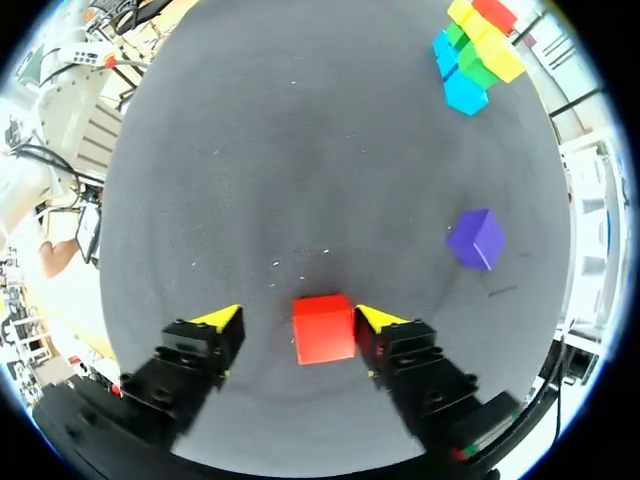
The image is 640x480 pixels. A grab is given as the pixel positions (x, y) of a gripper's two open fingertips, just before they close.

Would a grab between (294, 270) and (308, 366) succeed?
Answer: Yes

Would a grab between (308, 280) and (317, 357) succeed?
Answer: Yes

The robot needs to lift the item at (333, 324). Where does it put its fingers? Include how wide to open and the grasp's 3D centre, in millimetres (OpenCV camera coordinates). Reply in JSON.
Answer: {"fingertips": [[278, 324], [367, 315]], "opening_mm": 53, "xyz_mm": [10, 52, 116]}

